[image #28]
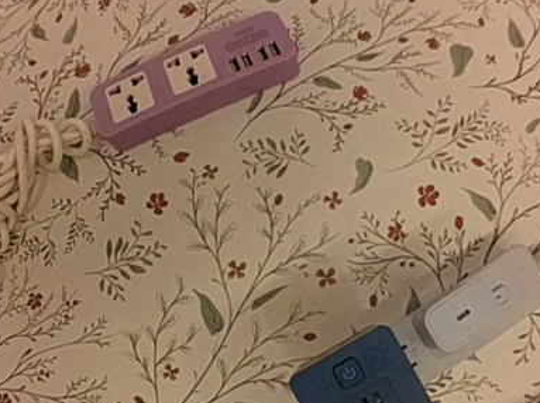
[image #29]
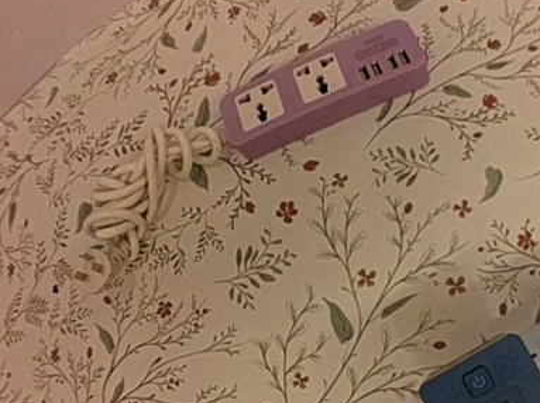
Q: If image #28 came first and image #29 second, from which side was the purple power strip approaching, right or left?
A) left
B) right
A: A) left
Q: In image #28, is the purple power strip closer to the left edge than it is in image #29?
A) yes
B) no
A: A) yes
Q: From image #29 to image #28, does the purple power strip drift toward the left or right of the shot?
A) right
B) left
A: B) left
